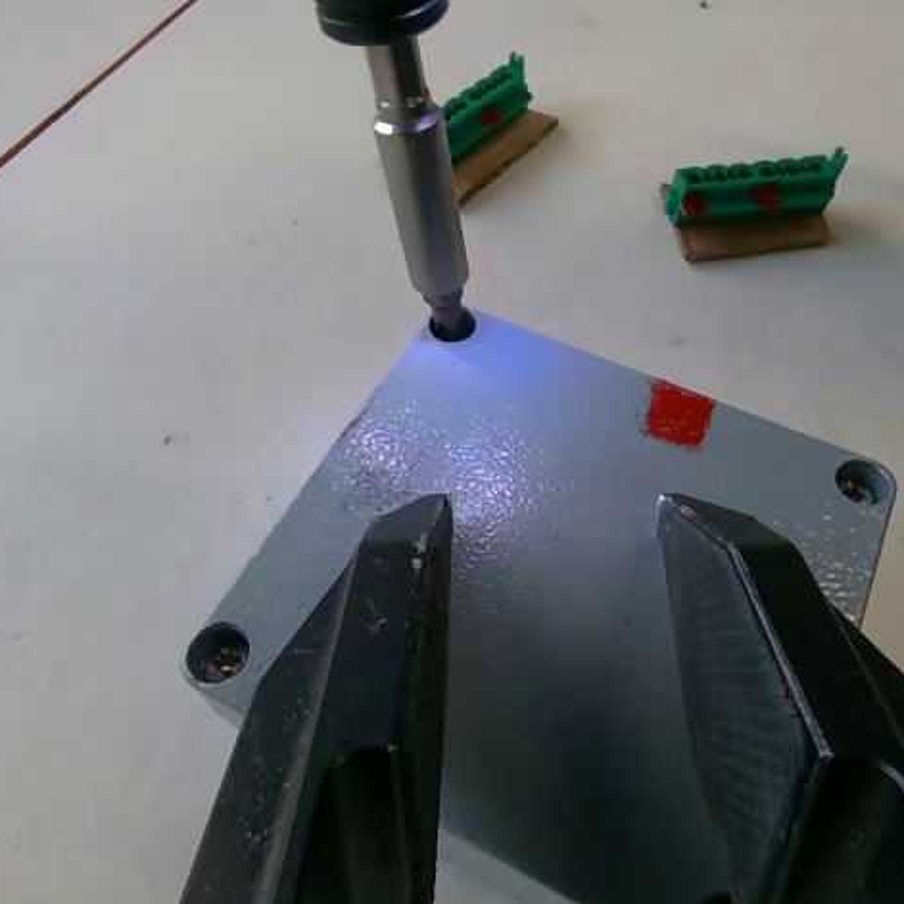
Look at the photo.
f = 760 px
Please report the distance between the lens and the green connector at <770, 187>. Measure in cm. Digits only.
20.4
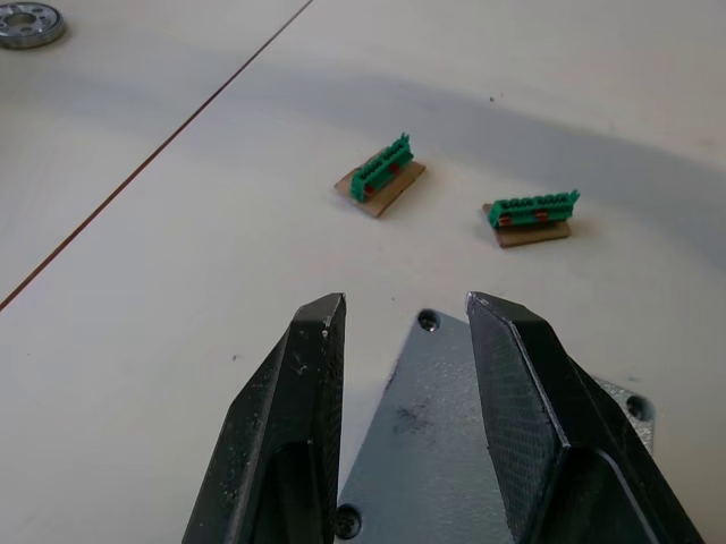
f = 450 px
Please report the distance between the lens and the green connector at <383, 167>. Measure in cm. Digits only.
23.5
